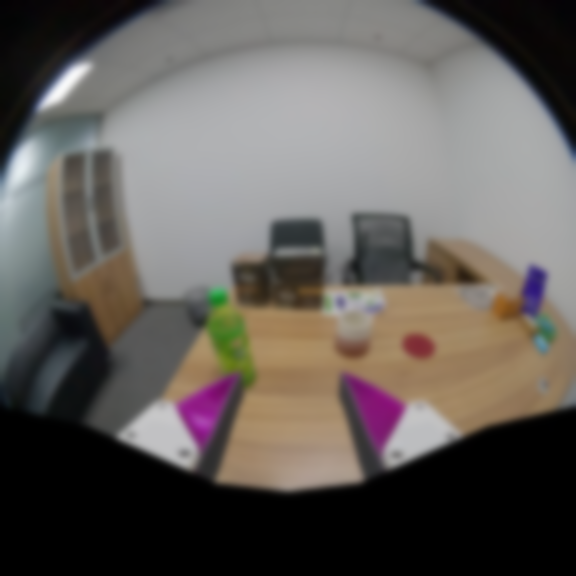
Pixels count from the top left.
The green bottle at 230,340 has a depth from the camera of 342 mm.
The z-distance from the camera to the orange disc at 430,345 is 452 mm.
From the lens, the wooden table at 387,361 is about 437 mm away.
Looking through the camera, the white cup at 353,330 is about 434 mm away.
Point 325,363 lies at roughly 455 mm from the camera.
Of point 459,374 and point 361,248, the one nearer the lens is point 459,374.
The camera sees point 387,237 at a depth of 1270 mm.
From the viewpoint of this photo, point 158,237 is 1909 mm away.
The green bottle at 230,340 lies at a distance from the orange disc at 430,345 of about 454 mm.
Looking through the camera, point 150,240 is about 1924 mm away.
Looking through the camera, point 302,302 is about 643 mm away.
